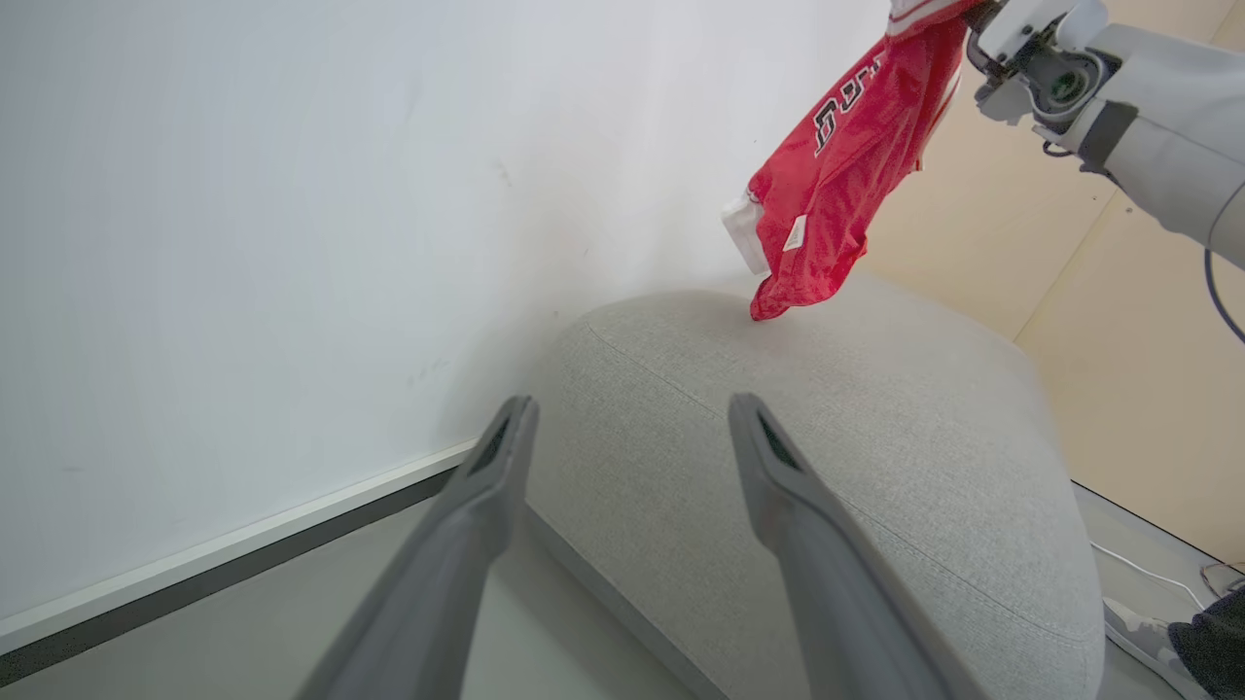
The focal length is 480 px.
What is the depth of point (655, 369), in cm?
45.8
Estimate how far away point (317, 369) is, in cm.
44.3
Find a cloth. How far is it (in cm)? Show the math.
Location: (823, 183)
Endpoints: (809, 113), (897, 184)
Apparent size = sqrt((897 - 809)^2 + (184 - 113)^2) = 113 px
True size ≈ 10.7 cm
Distance from the camera = focal length * true size / apparent size = 480 * 10.7 / 113 = 45.5 cm
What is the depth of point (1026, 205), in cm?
105.0
